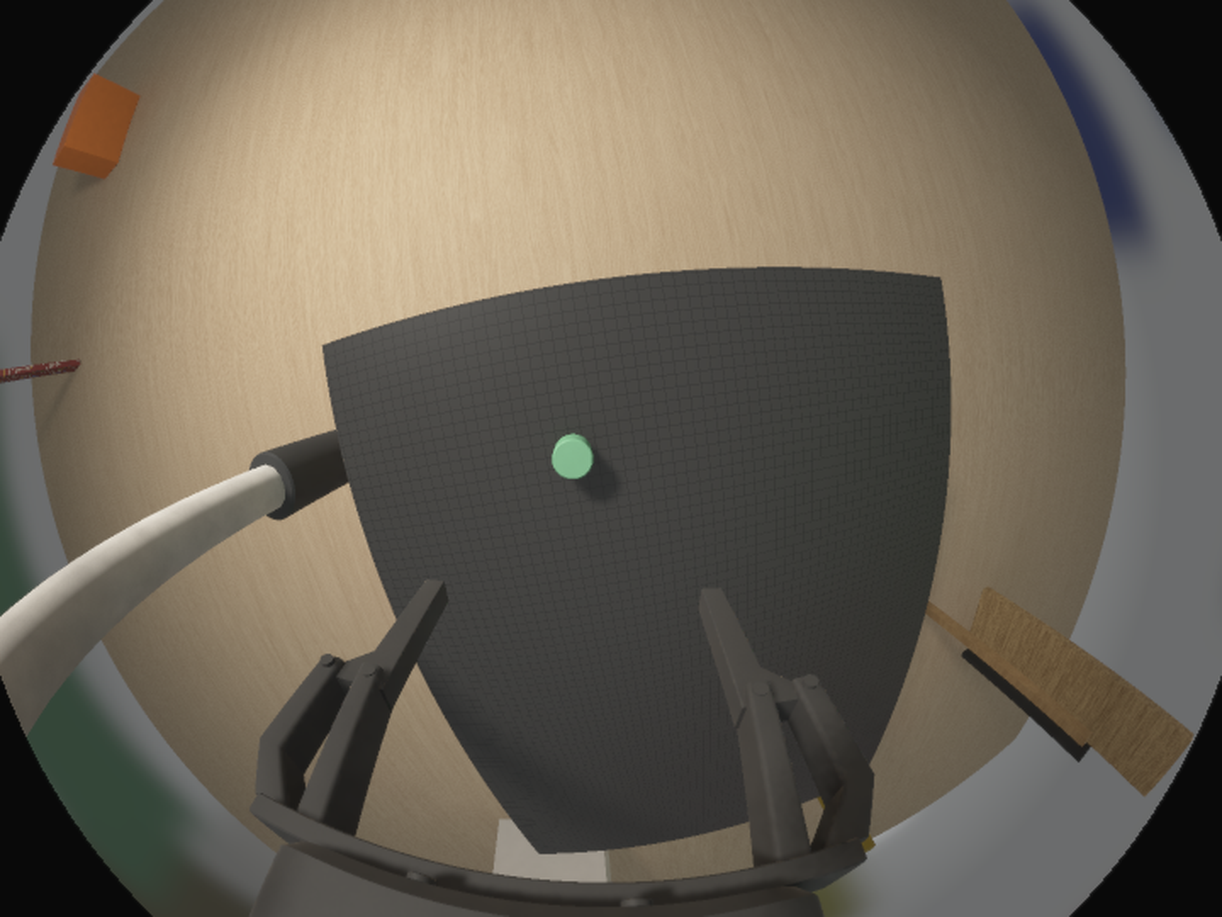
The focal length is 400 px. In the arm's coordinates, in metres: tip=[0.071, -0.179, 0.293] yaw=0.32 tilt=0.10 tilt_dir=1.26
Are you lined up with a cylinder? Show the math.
Cylinder: pixel (572, 457)
Spot straight below the gripper: (575, 454)
Error right in the picture ≈ -0.003 m
Error up in the picture ≈ -0.003 m
Picture right, in the arm's axes = (cos(yaw), sin(yaw)) = (cos(0.32), sin(0.32)) = (0.949, 0.315)
Picture up, in the arm's axes = (-sin(yaw), cos(yaw)) = (-0.315, 0.949)
Move = error right · picture right + error up · picture up = -0.003 · (0.949, 0.315) + (-0.003) · (-0.315, 0.949) = (-0.002, -0.004) m
New position = tip + move = (0.071, -0.179) + (-0.002, -0.004) = (0.069, -0.183) m
Length of the move = √((-0.002)² + (-0.004)²) = 0.004 m
Lined up (within 0.02 m)? 0.004 < 0.02, so yes
